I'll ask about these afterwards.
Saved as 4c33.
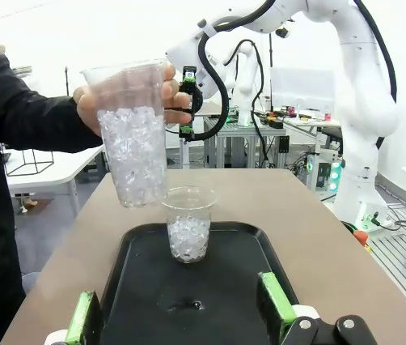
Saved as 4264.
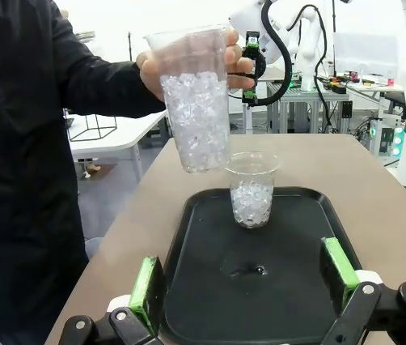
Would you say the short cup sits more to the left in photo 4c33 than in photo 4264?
Yes.
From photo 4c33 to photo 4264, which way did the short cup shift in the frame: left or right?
Right.
